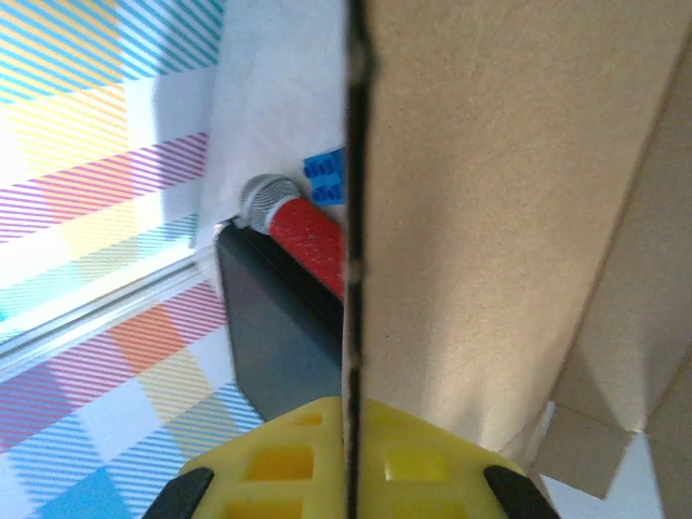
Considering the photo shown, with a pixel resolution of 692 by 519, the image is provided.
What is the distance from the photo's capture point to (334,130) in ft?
0.96

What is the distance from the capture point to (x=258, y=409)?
1.744 ft

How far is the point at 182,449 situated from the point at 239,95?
0.53m

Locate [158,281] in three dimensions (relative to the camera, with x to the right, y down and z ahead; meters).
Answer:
(-0.303, 0.034, 0.702)

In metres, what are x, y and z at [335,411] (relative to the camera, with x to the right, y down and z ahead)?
(-0.001, 0.029, 0.082)

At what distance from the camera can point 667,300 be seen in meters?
0.17

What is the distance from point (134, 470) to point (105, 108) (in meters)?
0.51

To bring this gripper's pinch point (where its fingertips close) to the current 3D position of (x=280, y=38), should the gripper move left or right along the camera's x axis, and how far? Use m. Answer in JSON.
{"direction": "left", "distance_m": 0.044}

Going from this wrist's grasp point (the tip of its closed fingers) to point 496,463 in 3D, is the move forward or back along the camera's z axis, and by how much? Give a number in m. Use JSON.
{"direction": "back", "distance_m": 0.028}

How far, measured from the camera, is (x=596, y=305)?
0.625 ft

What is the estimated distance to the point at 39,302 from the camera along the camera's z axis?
0.55m

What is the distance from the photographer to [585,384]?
0.687 feet

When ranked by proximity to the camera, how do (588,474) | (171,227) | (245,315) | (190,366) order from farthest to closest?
1. (190,366)
2. (171,227)
3. (245,315)
4. (588,474)

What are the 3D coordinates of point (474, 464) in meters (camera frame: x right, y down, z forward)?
(0.020, 0.031, 0.064)

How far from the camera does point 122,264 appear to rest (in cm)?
60.4

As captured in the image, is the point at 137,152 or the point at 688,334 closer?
the point at 688,334

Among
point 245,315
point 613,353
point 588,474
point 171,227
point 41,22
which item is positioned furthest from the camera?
point 171,227

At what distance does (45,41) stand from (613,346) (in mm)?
377

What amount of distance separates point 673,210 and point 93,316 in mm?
705

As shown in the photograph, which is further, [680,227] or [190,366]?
[190,366]

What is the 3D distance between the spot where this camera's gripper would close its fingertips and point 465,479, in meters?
0.04

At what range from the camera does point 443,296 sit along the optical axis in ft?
0.39

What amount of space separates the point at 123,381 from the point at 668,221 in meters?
0.69

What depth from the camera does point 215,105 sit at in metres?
0.41

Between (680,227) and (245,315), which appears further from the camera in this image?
(245,315)

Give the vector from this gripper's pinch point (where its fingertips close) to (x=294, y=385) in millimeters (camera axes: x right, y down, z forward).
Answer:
(-44, 78, 294)

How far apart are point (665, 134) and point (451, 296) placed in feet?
0.34
